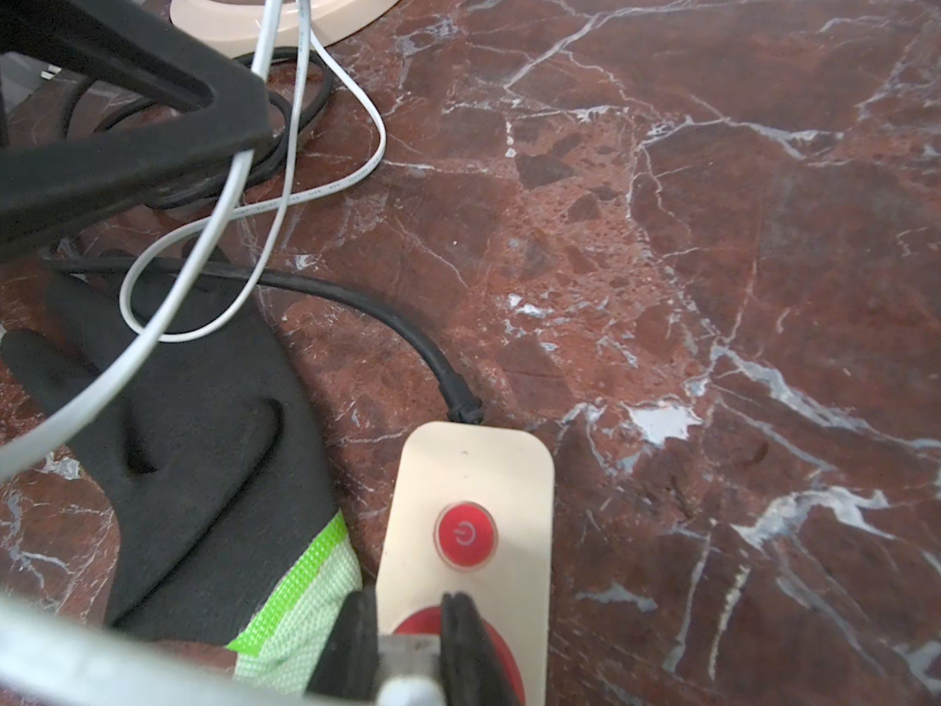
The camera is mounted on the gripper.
1. Could you tell me the width of the red button located at x=464, y=535 in inches? Reply in plain English.
Close to 0.6 inches.
2. Of the two, the red button located at x=464, y=535 and the black glove located at x=200, y=451, which is closest to the camera? Reply in plain English.
The red button is nearer.
3. Please estimate how far the black glove located at x=200, y=451 lies from the red button located at x=464, y=535. Give it in inches. Reply in plain English.
The distance is about 4.0 inches.
